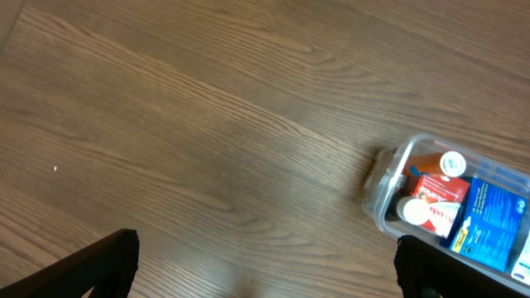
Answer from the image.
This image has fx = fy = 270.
### What's the z-distance of the white cap seen at (451, 161) from the camera?
The camera sees the white cap seen at (451, 161) at a depth of 28.5 centimeters.

### Please say distance from gripper finger tip until the blue box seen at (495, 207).
The distance from the fingertips to the blue box is 44.2 centimeters.

### If the gripper were to line up with the white cap seen at (451, 161), would it shift left or right?
The side of the gripper that the white cap seen at (451, 161) is on is the right.

